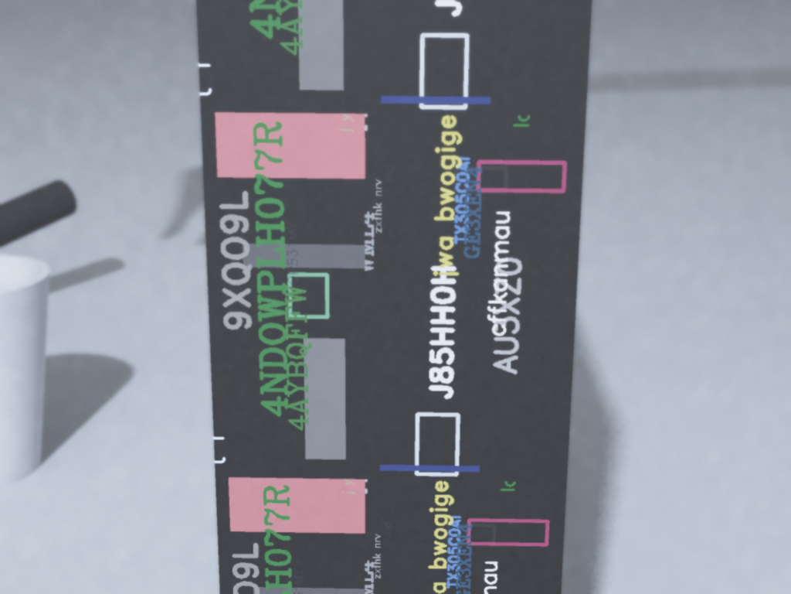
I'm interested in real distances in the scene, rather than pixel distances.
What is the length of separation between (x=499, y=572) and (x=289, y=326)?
0.052 m

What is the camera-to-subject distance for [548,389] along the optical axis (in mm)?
184

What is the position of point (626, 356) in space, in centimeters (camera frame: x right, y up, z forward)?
(12.1, -3.1, 63.3)

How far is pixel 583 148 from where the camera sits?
0.568ft

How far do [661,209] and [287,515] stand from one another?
2.668ft

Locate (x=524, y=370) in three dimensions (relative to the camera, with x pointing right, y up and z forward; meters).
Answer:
(0.020, -0.011, 0.183)

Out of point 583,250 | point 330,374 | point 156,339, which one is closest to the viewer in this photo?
point 330,374

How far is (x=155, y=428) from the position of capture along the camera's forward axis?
1.766 ft

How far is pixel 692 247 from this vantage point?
2.790 ft

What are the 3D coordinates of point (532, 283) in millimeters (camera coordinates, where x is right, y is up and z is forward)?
(20, 2, 179)

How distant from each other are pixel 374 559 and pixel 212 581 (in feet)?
0.771

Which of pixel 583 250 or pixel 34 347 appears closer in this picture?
pixel 34 347

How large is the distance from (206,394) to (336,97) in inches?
16.61

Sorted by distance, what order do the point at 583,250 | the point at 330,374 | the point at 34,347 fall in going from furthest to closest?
the point at 583,250 → the point at 34,347 → the point at 330,374

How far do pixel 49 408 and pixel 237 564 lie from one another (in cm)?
39.0

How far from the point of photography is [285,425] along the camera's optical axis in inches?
7.34

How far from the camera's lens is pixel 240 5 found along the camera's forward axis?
16.8 centimetres

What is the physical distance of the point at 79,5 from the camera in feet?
10.978

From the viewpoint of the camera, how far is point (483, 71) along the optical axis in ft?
0.558

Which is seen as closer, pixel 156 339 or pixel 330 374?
pixel 330 374

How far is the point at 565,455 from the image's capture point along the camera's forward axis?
0.614 feet

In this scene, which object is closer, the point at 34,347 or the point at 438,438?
the point at 438,438
